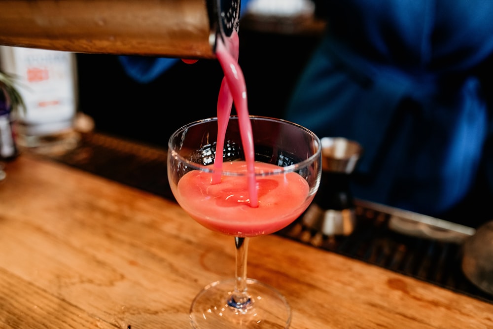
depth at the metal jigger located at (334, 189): 20 in
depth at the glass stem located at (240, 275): 17 in
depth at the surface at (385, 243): 20 in
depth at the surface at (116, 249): 19 in
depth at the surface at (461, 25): 24 in
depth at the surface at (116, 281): 18 in
